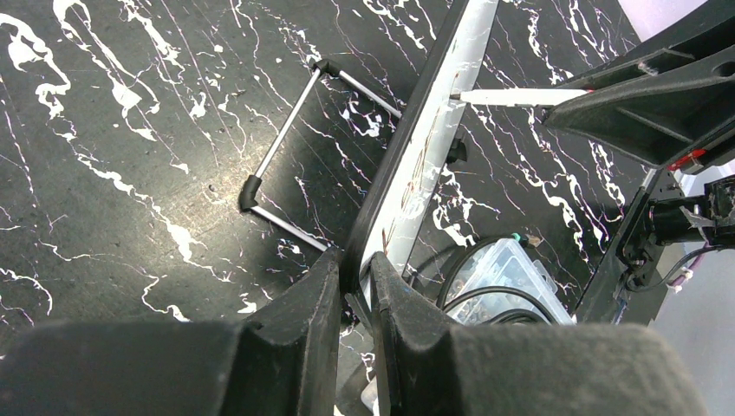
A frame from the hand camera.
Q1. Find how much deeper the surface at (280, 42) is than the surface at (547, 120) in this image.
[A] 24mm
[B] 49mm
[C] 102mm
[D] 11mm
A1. [C]

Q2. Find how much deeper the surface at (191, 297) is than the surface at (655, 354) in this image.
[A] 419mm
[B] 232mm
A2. [B]

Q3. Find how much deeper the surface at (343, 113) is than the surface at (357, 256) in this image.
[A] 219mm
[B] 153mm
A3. [A]

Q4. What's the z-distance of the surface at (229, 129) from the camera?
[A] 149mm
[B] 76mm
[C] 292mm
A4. [C]

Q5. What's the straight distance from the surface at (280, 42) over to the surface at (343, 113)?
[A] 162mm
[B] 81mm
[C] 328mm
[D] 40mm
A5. [B]

